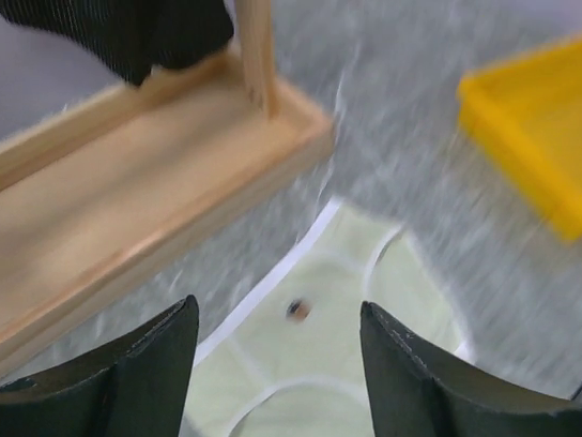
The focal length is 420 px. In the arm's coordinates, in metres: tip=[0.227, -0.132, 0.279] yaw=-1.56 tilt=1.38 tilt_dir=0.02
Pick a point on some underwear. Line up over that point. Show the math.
Underwear: at (278, 395)
Where the gripper would land: (297, 419)
Offset right in the picture ~ -0.019 m
Offset up in the picture ~ 0.021 m
Picture right, in the arm's axes = (cos(yaw), sin(yaw)) = (cos(-1.56), sin(-1.56)) = (0.011, -1.000)
Picture up, in the arm's axes = (-sin(yaw), cos(yaw)) = (1.000, 0.011)
Move = offset right * picture right + offset up * picture up = -0.019 * (0.011, -1.000) + 0.021 * (1.000, 0.011) = (0.021, 0.019) m
Goal = tip + move = (0.227, -0.132) + (0.021, 0.019) = (0.248, -0.113) m
Length of the move = sqrt(0.021**2 + 0.019**2) = 0.028 m
Already lined up (within 0.02 m)? 0.028 >= 0.02, so no
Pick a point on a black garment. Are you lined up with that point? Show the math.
Black garment: at (136, 36)
Where the gripper would land: (297, 419)
Offset right in the picture ~ -0.164 m
Offset up in the picture ~ 0.341 m
Picture right, in the arm's axes = (cos(yaw), sin(yaw)) = (cos(-1.56), sin(-1.56)) = (0.011, -1.000)
Picture up, in the arm's axes = (-sin(yaw), cos(yaw)) = (1.000, 0.011)
Move = offset right * picture right + offset up * picture up = -0.164 * (0.011, -1.000) + 0.341 * (1.000, 0.011) = (0.339, 0.168) m
Goal = tip + move = (0.227, -0.132) + (0.339, 0.168) = (0.566, 0.036) m
Length of the move = sqrt(0.339**2 + 0.168**2) = 0.378 m
Lined up (within 0.02 m)? 0.378 >= 0.02, so no
